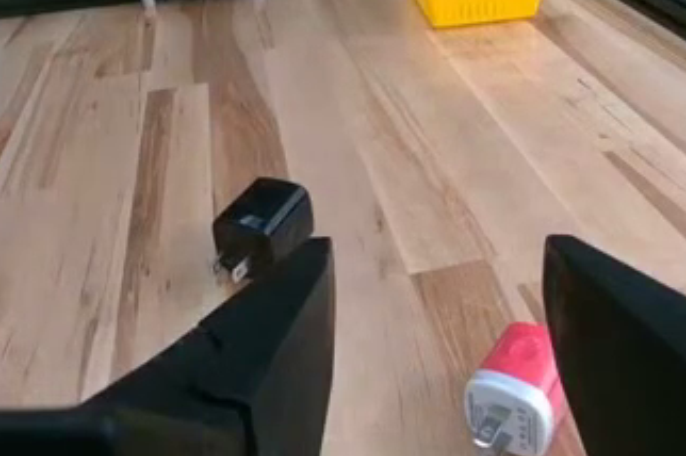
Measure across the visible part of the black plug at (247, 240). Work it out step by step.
True size: about 5.7 cm
Edge pixels: (215, 270), (304, 188)
Size in the image = sqrt((304 - 215)^2 + (270 - 188)^2) = 121 px
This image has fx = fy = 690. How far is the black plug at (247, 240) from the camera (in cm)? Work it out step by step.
Distance from the camera = focal length * true size / size in the image = 690 * 5.7 / 121 = 32.5 cm
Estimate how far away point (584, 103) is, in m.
0.466
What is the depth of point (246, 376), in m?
0.063
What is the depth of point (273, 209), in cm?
32.1
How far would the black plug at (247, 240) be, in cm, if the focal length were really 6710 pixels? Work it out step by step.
Distance from the camera = focal length * true size / size in the image = 6710 * 5.7 / 121 = 316.1 cm
